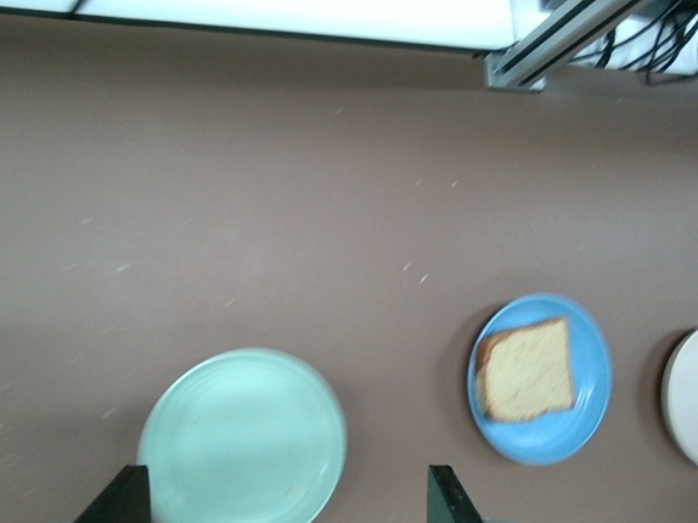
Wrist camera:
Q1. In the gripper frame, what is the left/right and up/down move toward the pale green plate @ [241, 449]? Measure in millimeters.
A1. Left 71 millimeters / down 122 millimeters

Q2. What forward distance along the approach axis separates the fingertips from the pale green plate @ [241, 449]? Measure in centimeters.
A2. 30.8 centimeters

